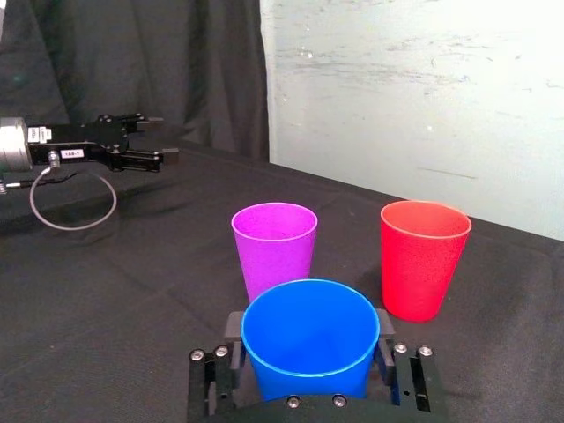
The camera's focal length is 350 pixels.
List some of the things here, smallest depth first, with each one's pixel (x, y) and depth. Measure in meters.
1. purple plastic cup: [275, 241], 0.229 m
2. red plastic cup: [423, 242], 0.234 m

